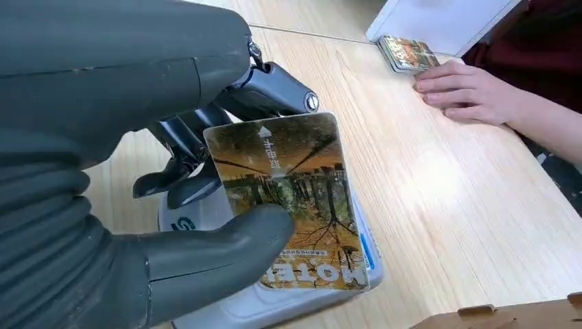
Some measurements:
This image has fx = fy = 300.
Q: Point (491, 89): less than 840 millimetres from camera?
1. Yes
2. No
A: 1
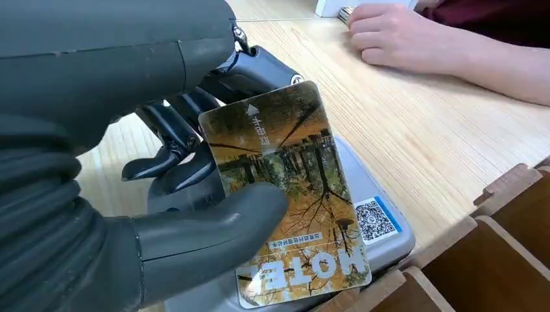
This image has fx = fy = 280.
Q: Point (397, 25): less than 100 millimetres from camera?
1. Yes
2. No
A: 2
